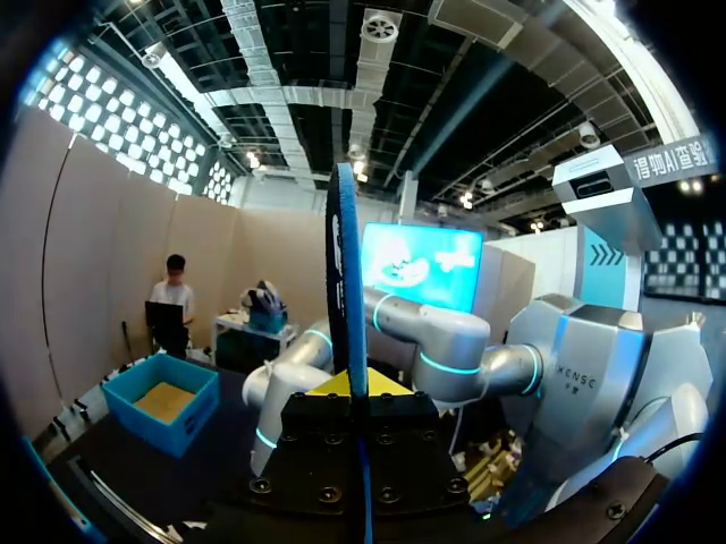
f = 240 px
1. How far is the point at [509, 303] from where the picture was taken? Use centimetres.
237.7 cm
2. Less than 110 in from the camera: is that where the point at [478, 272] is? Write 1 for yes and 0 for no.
1
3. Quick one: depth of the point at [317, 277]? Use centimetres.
250.2 cm
